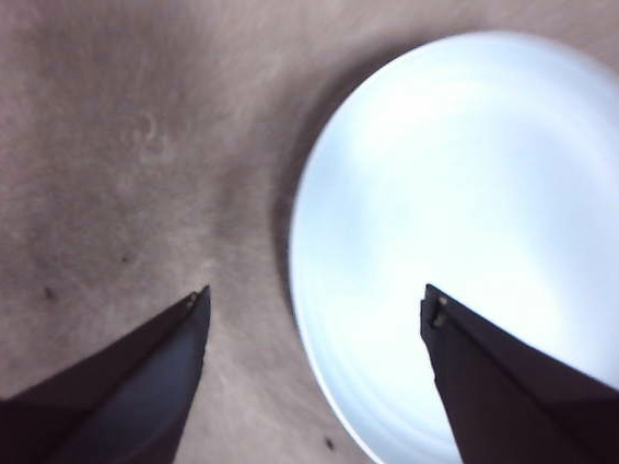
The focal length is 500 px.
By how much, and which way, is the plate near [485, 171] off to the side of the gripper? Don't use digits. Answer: Right by eight centimetres.
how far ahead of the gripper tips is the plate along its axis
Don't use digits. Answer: Eleven centimetres.
